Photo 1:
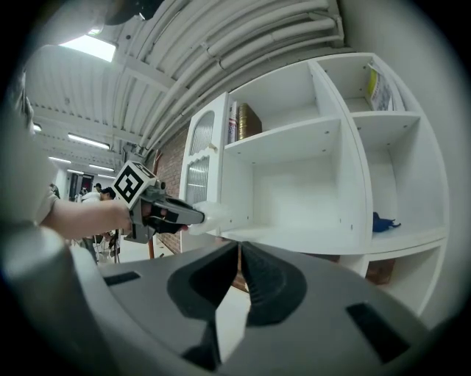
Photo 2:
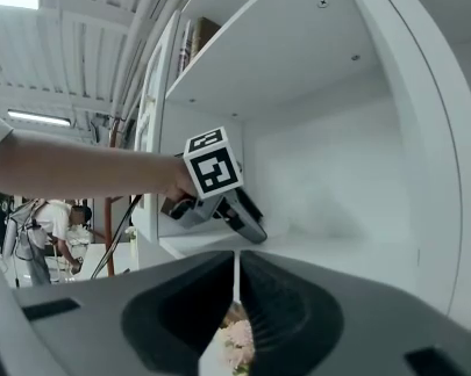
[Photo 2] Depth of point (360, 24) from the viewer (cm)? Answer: About 14.3 cm
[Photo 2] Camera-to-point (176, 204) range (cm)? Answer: About 29.2 cm
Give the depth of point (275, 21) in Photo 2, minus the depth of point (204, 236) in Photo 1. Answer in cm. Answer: -47.5 cm
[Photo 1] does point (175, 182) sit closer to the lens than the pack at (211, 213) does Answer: Nope
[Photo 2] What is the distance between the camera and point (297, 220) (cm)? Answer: About 37.3 cm
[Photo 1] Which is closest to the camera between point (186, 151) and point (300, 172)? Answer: Point (300, 172)
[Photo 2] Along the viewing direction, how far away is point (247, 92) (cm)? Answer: About 33.7 cm
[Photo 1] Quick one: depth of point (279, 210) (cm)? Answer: About 48.8 cm
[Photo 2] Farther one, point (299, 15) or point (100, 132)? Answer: Point (100, 132)
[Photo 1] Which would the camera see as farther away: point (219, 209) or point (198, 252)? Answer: Point (219, 209)
